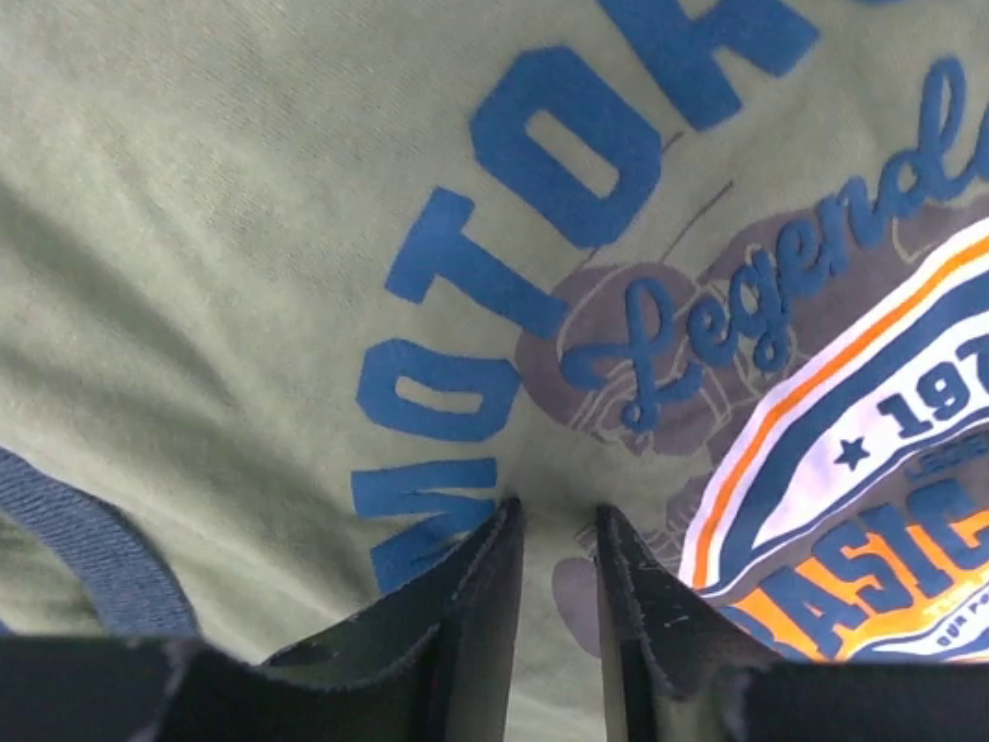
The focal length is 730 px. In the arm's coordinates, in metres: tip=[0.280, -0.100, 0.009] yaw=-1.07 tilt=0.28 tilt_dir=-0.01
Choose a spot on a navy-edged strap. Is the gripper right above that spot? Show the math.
Navy-edged strap: pixel (136, 596)
Where the gripper would land: (556, 519)
Gap right in the picture ~ -0.083 m
Gap up in the picture ~ -0.008 m
Picture right, in the arm's axes = (cos(yaw), sin(yaw)) = (cos(-1.07), sin(-1.07)) = (0.480, -0.877)
Picture up, in the arm's axes = (-sin(yaw), cos(yaw)) = (0.877, 0.480)
Move = gap right * picture right + gap up * picture up = -0.083 * (0.480, -0.877) + (-0.008) * (0.877, 0.480) = (-0.047, 0.069) m
Goal = tip + move = (0.280, -0.100) + (-0.047, 0.069) = (0.233, -0.031) m
Distance to move = sqrt((-0.047)**2 + 0.069**2) = 0.083 m
Lined up (within 0.02 m)? 0.083 >= 0.02, so no
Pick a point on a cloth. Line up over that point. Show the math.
Cloth: pixel (362, 260)
Where the gripper would land: (556, 519)
Gap right in the picture ~ -0.028 m
Gap up in the picture ~ 0.060 m
Picture right, in the arm's axes = (cos(yaw), sin(yaw)) = (cos(-1.07), sin(-1.07)) = (0.480, -0.877)
Picture up, in the arm's axes = (-sin(yaw), cos(yaw)) = (0.877, 0.480)
Move = gap right * picture right + gap up * picture up = -0.028 * (0.480, -0.877) + 0.060 * (0.877, 0.480) = (0.039, 0.053) m
Goal = tip + move = (0.280, -0.100) + (0.039, 0.053) = (0.319, -0.047) m
Distance to move = sqrt(0.039**2 + 0.053**2) = 0.066 m
Lined up before moving (within 0.02 m)? 0.066 >= 0.02, so no
